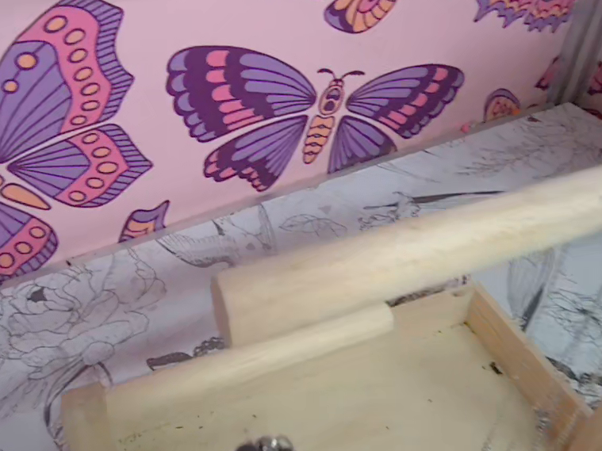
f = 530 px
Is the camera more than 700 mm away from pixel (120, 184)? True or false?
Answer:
False
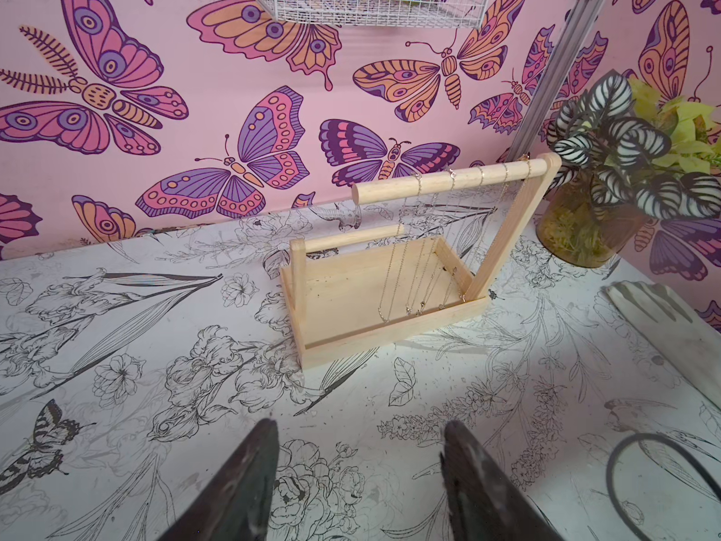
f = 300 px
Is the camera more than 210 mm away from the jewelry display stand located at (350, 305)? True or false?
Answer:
True
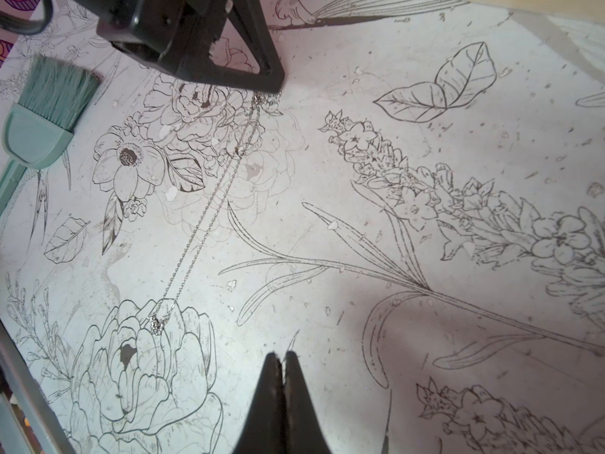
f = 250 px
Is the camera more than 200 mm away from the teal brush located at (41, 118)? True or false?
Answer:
True
